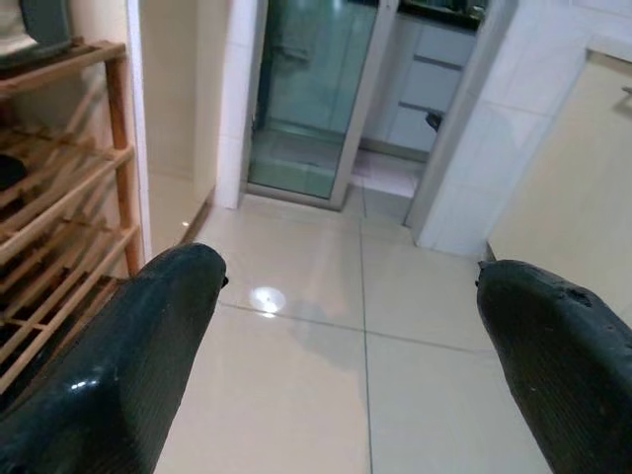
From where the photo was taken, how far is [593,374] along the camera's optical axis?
0.06 metres

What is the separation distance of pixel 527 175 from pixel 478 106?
0.27 meters

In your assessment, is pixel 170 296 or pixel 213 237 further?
pixel 213 237

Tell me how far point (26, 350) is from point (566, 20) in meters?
1.35

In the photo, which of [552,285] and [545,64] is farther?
[545,64]

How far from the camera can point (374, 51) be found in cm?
122.6

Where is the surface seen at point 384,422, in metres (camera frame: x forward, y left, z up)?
(0.855, -0.157, -0.409)

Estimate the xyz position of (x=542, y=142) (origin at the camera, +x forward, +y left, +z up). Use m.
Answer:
(1.165, -0.679, 0.260)

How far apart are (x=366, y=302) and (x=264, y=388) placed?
0.39m

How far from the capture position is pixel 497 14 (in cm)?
109.3

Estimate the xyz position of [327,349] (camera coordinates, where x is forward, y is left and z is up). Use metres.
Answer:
(0.976, -0.039, -0.287)

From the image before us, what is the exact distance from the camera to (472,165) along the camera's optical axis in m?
1.23

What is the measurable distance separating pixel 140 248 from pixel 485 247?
1091 millimetres

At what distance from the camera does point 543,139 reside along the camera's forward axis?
116.2 centimetres

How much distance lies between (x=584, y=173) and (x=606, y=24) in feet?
1.26

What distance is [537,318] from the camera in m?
0.08

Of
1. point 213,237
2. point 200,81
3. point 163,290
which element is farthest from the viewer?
point 213,237

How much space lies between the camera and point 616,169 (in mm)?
876

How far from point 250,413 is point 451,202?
2.901 ft

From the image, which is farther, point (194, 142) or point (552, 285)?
point (194, 142)

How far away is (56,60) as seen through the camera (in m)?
0.55

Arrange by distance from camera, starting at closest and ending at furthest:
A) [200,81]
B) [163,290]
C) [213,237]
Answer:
1. [163,290]
2. [200,81]
3. [213,237]

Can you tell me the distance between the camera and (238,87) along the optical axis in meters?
1.16
